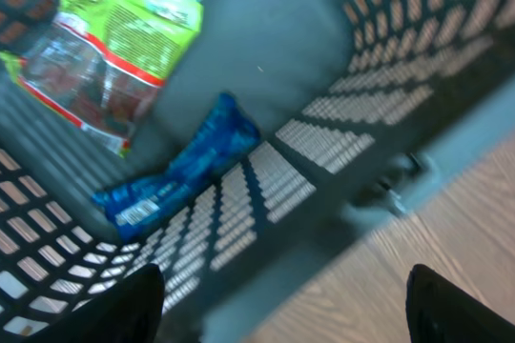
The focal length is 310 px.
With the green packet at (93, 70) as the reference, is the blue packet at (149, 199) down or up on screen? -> down
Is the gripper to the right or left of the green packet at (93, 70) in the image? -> right
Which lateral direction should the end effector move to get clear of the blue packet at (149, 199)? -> right
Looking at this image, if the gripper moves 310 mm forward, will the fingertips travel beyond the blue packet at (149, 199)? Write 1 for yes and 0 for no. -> 1
